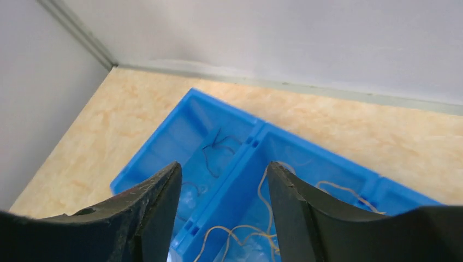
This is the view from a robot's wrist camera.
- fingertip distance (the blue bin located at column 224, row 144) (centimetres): 30.7
